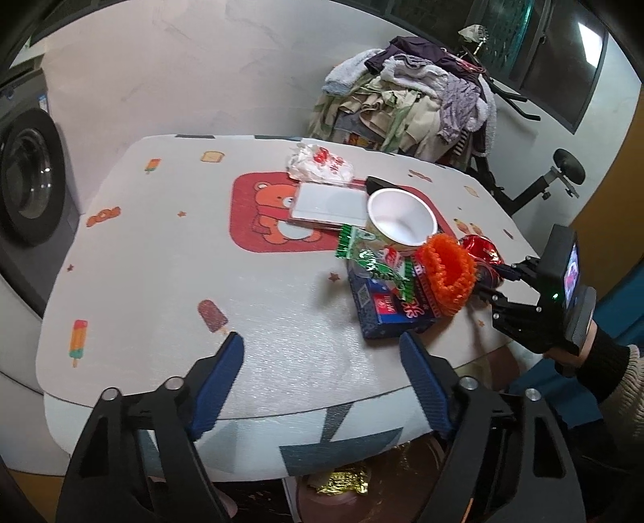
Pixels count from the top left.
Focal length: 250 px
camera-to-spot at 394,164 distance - 53.8 centimeters.
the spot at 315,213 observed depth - 33.5 centimeters.
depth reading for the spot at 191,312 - 21.8 centimeters.
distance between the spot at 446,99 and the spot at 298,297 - 91.9 centimeters.
